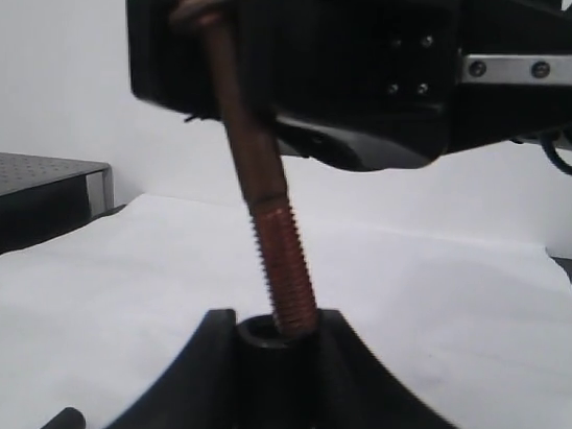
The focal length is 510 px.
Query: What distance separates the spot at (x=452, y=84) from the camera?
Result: It's roughly 13.1 cm from the lens.
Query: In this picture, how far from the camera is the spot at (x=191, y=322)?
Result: Roughly 44.1 cm.
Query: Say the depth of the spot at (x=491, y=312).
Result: Close to 49.2 cm.
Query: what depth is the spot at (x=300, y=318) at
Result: The spot at (x=300, y=318) sits about 10.5 cm away.
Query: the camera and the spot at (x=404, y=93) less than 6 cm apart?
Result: no
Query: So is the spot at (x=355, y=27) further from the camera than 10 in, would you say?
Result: no
